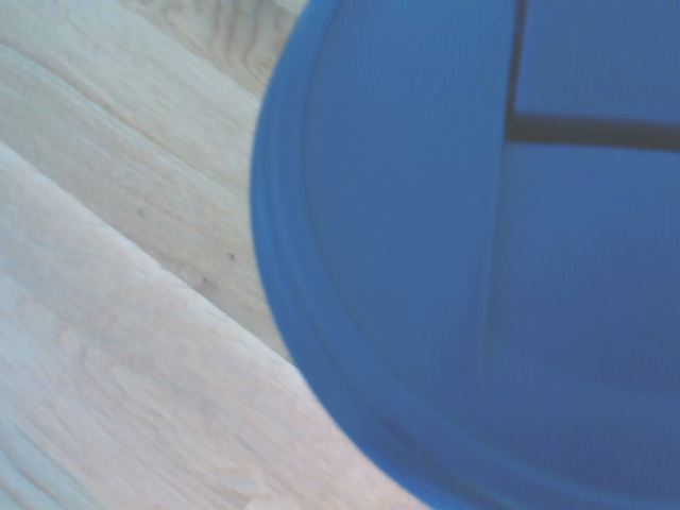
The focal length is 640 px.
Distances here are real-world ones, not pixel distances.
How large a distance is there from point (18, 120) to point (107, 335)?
0.430ft

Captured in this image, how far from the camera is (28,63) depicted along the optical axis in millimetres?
360

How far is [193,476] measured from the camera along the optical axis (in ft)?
0.984

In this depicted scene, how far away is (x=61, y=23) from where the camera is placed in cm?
36.5

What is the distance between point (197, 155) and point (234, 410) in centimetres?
13.2

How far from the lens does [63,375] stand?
316 mm

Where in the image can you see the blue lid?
(479, 256)

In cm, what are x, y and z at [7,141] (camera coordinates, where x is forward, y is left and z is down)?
(34.9, 17.9, -5.8)

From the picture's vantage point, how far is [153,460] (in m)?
0.303

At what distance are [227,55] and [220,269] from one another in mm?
119

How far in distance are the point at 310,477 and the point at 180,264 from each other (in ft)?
0.399

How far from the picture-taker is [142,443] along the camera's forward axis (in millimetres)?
305

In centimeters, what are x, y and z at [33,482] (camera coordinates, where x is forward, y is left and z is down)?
(30.5, 14.5, 11.0)

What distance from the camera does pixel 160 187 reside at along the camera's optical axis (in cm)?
33.6

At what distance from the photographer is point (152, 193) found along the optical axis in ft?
1.100
